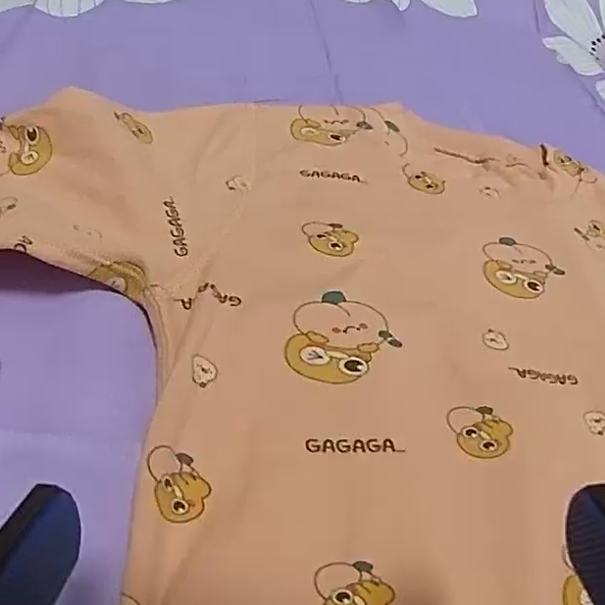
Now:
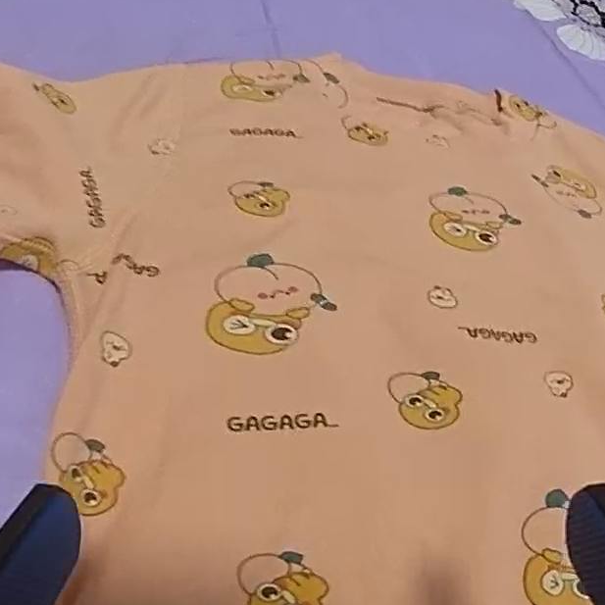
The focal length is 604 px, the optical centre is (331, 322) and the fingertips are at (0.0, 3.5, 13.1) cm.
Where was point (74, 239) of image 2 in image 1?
[161, 266]
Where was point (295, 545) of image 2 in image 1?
[366, 556]
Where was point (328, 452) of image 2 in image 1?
[394, 475]
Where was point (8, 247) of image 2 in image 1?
[98, 269]
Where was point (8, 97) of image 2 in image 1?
[89, 123]
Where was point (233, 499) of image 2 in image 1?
[311, 513]
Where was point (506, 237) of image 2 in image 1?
[551, 286]
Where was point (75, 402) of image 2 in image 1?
[167, 418]
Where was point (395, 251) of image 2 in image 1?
[453, 295]
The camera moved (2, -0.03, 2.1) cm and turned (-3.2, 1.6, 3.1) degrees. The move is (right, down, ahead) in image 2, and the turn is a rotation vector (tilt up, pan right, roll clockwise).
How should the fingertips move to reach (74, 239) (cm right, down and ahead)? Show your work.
In image 1: (161, 266)
Lens distortion: too large to triangulate
Depth ~ 21.0 cm
Right of the camera ~ -9.7 cm
Down from the camera ~ -3.1 cm
Offset = (right, down, depth) - fingertips = (-9.7, -3.1, 21.0) - (0.0, 3.5, 13.1) = (-9.7, -6.6, 7.9) cm
Is that point where the fingertips would close? no
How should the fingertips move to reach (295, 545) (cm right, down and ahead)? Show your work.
In image 1: (366, 556)
Lens distortion: too large to triangulate
Depth ~ 16.6 cm
Right of the camera ~ -1.0 cm
Down from the camera ~ 6.5 cm
Offset = (right, down, depth) - fingertips = (-1.0, 6.5, 16.6) - (0.0, 3.5, 13.1) = (-1.0, 3.0, 3.5) cm
Is that point where the fingertips would close? no
